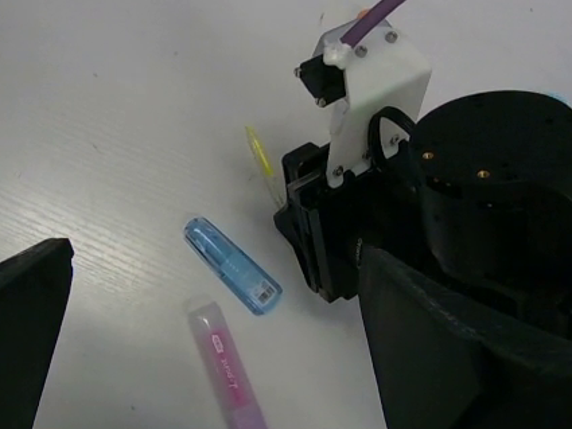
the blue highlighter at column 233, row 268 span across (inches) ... 1.0
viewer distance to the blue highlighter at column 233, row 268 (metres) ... 0.376
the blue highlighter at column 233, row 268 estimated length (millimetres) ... 86
